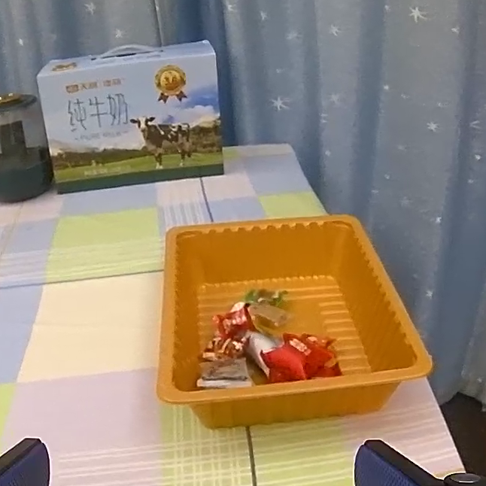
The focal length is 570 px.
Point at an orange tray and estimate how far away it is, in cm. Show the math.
Pixel: (384, 288)
Opposite edges: (159, 331), (406, 310)
Apparent size = sqrt((406 - 159)**2 + (331 - 310)**2) = 248 px
True size ~ 21.7 cm
Depth = focal length * true size / apparent size = 570 * 21.7 / 248 = 49.9 cm
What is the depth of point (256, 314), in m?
0.576
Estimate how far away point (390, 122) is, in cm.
97.1
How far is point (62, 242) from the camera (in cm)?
75.3
